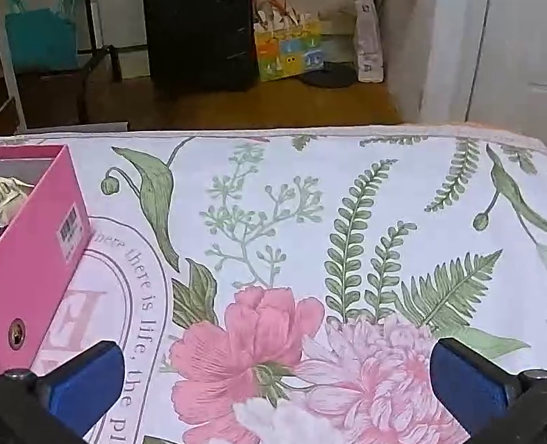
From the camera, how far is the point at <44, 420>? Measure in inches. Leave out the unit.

2.9

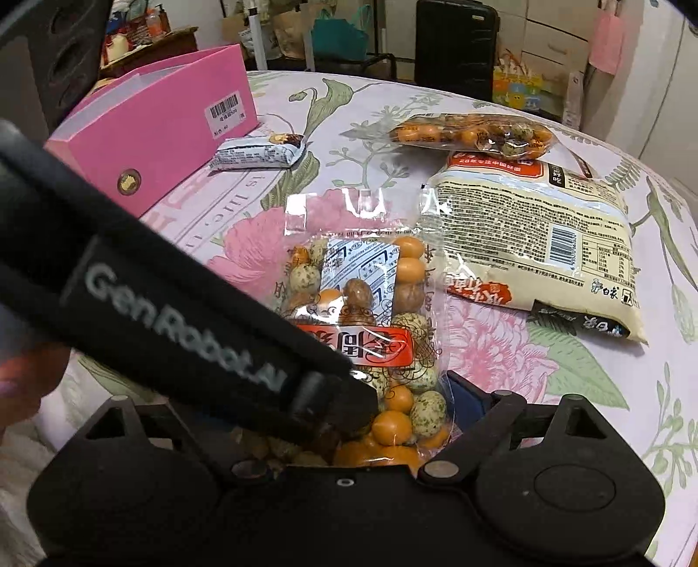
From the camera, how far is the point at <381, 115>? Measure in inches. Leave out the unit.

12.6

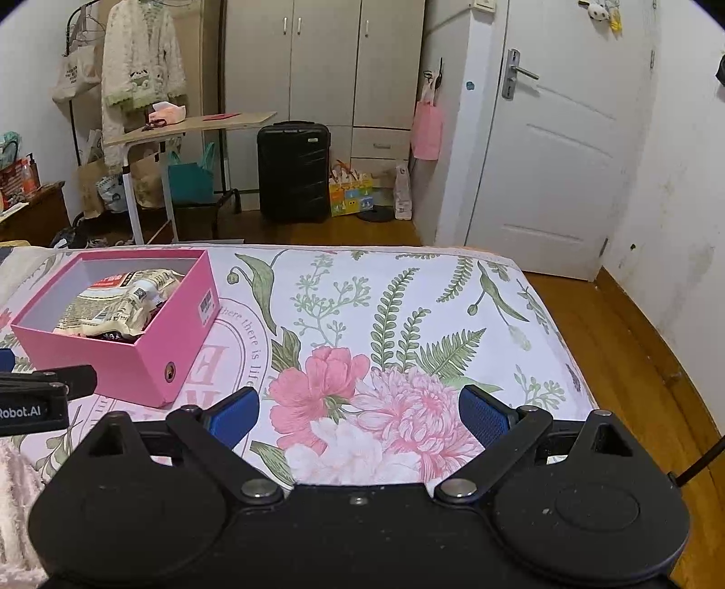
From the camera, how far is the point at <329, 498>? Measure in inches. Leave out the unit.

2.2

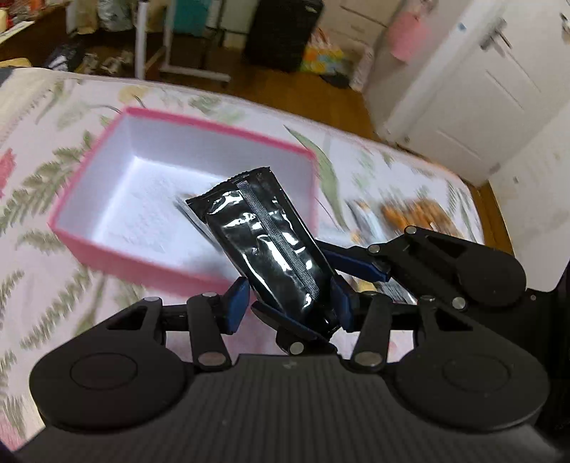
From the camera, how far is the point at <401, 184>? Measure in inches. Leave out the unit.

22.3

